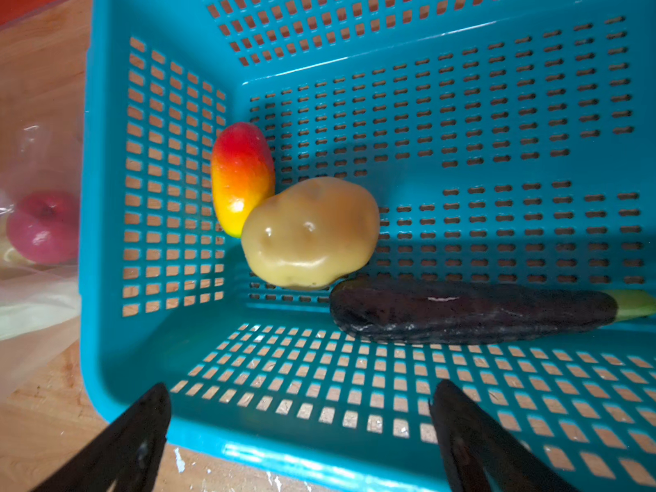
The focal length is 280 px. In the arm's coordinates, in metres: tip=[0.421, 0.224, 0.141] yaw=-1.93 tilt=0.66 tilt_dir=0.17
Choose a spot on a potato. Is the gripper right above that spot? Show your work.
Potato: pixel (310, 231)
Going straight down, the gripper lands at: (348, 335)
Gap right in the picture ≈ -0.017 m
Gap up in the picture ≈ 0.060 m
Picture right, in the arm's axes = (cos(yaw), sin(yaw)) = (cos(-1.93), sin(-1.93)) = (-0.352, -0.936)
Picture up, in the arm's axes = (-sin(yaw), cos(yaw)) = (0.936, -0.352)
Move = gap right * picture right + gap up * picture up = -0.017 * (-0.352, -0.936) + 0.060 * (0.936, -0.352) = (0.062, -0.005) m
Target = tip + move = (0.421, 0.224) + (0.062, -0.005) = (0.483, 0.219) m
Distance to move = sqrt(0.062^2 + (-0.005)^2) = 0.062 m
Lined up (within 0.02 m)? 0.062 >= 0.02, so no
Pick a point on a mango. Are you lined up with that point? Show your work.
Mango: pixel (242, 162)
Going straight down, the gripper lands at: (348, 335)
Gap right in the picture ≈ -0.071 m
Gap up in the picture ≈ 0.108 m
Picture right, in the arm's axes = (cos(yaw), sin(yaw)) = (cos(-1.93), sin(-1.93)) = (-0.352, -0.936)
Picture up, in the arm's axes = (-sin(yaw), cos(yaw)) = (0.936, -0.352)
Move = gap right * picture right + gap up * picture up = -0.071 * (-0.352, -0.936) + 0.108 * (0.936, -0.352) = (0.126, 0.028) m
Target = tip + move = (0.421, 0.224) + (0.126, 0.028) = (0.547, 0.252) m
Distance to move = sqrt(0.126^2 + 0.028^2) = 0.129 m
Lined up (within 0.02 m)? 0.129 >= 0.02, so no
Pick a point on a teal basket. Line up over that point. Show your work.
Teal basket: pixel (513, 120)
Going straight down, the gripper lands at: (348, 335)
Gap right in the picture ≈ 0.104 m
Gap up in the picture ≈ 0.129 m
Picture right, in the arm's axes = (cos(yaw), sin(yaw)) = (cos(-1.93), sin(-1.93)) = (-0.352, -0.936)
Picture up, in the arm's axes = (-sin(yaw), cos(yaw)) = (0.936, -0.352)
Move = gap right * picture right + gap up * picture up = 0.104 * (-0.352, -0.936) + 0.129 * (0.936, -0.352) = (0.084, -0.143) m
Target = tip + move = (0.421, 0.224) + (0.084, -0.143) = (0.505, 0.081) m
Distance to move = sqrt(0.084^2 + (-0.143)^2) = 0.166 m
Lined up before the move (within 0.02 m)? 0.166 >= 0.02, so no
